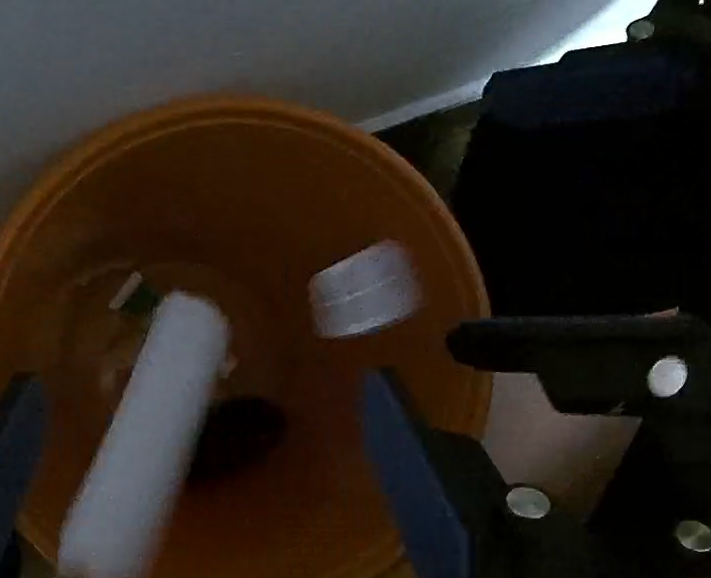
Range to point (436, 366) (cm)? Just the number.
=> 30.8
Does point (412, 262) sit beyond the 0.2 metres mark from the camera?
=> Yes.
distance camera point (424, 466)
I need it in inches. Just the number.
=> 3.7
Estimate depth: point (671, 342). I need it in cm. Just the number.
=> 10.3
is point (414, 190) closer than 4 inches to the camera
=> No.
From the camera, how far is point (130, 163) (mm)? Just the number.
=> 242
